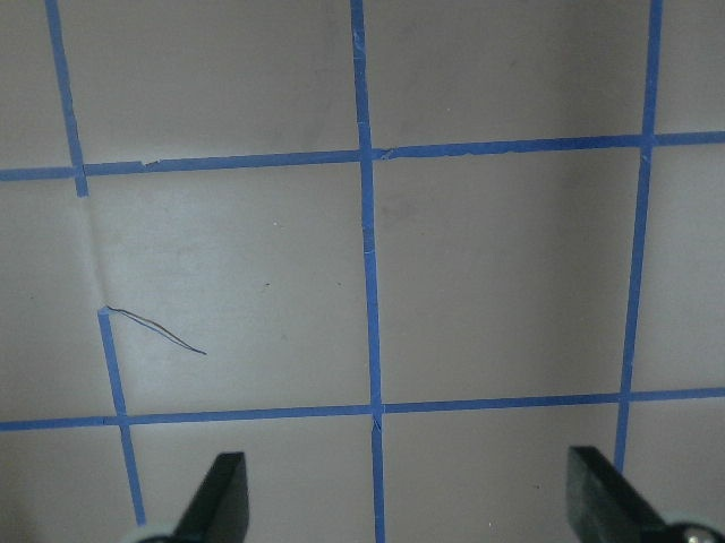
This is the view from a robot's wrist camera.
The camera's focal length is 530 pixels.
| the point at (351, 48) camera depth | 42.6 cm |
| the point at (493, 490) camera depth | 53.1 cm |
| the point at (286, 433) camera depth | 51.5 cm |
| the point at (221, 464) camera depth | 13.8 cm |
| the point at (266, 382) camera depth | 50.1 cm |
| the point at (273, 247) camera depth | 46.7 cm |
